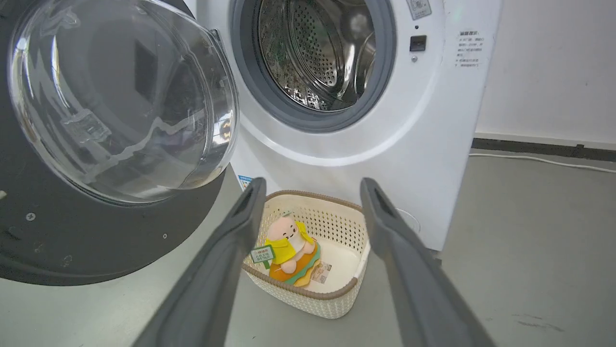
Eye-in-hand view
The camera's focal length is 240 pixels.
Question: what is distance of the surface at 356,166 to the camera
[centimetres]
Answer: 51.2

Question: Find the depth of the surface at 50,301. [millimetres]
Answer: 656

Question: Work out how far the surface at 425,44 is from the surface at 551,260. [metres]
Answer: 0.577

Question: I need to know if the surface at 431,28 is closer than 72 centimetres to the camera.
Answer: yes

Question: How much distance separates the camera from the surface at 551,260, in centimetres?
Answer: 50.9

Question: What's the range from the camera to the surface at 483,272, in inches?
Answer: 20.6

